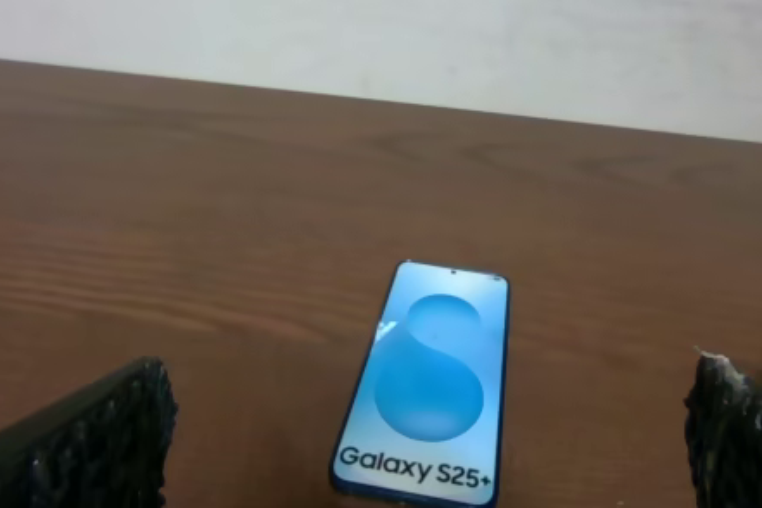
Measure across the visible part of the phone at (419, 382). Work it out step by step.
Physical size ~ 7.3 cm
Opposite edges: (360, 376), (502, 392)
Apparent size = sqrt((502 - 360)**2 + (392 - 376)**2) = 143 px
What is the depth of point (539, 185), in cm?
49.2
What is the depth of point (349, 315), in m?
0.333
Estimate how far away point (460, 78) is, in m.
0.597
